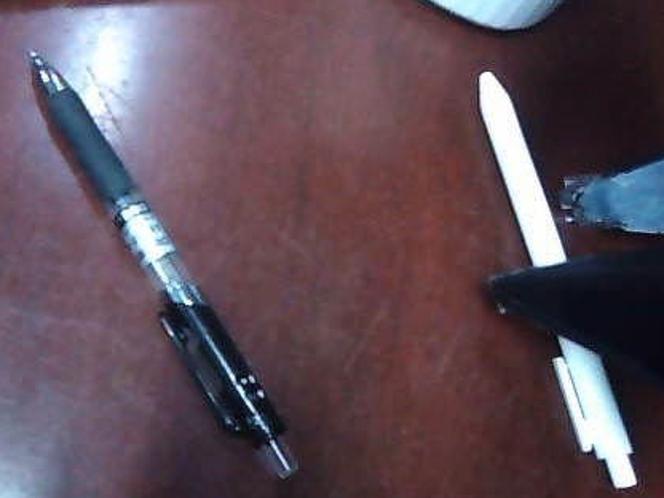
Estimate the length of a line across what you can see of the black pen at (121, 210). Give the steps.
Physical span ≈ 15.2 cm
Edges: (30, 61), (286, 477)
Span in the image = sqrt((286 - 30)^2 + (477 - 61)^2) = 488 px
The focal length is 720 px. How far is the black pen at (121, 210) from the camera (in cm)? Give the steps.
Depth = focal length * physical span / span in the image = 720 * 15.2 / 488 = 22.4 cm
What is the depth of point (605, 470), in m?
0.227
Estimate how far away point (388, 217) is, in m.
0.241
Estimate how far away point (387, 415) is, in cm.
22.1
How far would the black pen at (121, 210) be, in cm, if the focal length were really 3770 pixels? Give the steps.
Depth = focal length * physical span / span in the image = 3770 * 15.2 / 488 = 117.4 cm
